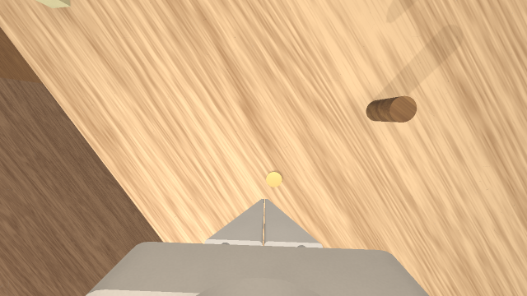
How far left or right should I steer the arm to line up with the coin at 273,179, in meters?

0.011 meters to the right, approximately.

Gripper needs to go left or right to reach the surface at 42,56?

I'm going with left.

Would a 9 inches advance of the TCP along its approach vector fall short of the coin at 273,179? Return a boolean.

false

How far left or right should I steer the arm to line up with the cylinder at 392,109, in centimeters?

Roughly 13.0 centimeters to the right.

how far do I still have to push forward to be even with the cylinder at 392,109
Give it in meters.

0.059 meters more.

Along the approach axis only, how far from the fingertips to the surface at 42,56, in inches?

The surface at 42,56: 5.1 inches.

